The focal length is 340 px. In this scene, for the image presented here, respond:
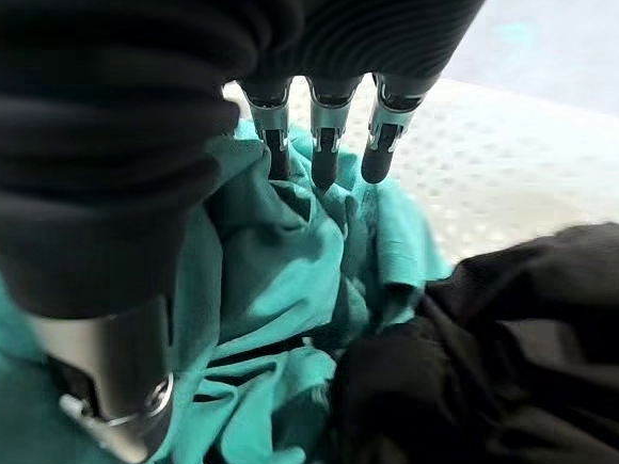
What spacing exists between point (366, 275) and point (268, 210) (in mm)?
76

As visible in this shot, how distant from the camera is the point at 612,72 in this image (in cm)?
38.8

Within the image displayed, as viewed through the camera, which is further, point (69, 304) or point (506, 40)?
point (506, 40)

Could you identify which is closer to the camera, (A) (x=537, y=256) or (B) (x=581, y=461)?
(B) (x=581, y=461)

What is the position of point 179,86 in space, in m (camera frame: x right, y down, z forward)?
(-0.019, -0.022, 0.052)

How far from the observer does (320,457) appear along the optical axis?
128mm

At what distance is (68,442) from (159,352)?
3.5 centimetres

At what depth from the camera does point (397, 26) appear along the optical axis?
0.077m

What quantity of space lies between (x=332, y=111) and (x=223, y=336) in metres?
0.099

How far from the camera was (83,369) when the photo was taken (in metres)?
0.066

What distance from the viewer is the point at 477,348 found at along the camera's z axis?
0.450 feet

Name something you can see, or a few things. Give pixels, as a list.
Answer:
- black garment [506,377]
- teal cloth [262,292]

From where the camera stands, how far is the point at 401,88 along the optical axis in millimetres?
111

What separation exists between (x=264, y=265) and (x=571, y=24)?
0.468 meters

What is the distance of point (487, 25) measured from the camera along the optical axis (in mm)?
431

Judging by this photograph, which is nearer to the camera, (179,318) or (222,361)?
(179,318)

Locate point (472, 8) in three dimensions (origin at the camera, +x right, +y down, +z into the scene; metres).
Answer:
(0.036, -0.049, 0.079)

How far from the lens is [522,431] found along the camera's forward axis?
0.113 m
